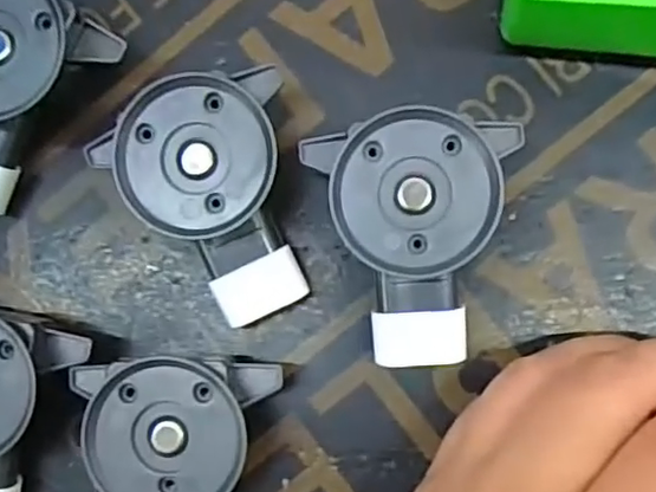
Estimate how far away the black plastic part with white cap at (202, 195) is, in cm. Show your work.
Edges: (197, 72), (233, 328)
Real span ≈ 7.2 cm
Span in pixels = sqrt((233 - 197)^2 + (328 - 72)^2) = 259 px
Focal length ≈ 700 px
Depth = focal length * real span / span in pixels = 700 * 7.2 / 259 = 19.5 cm
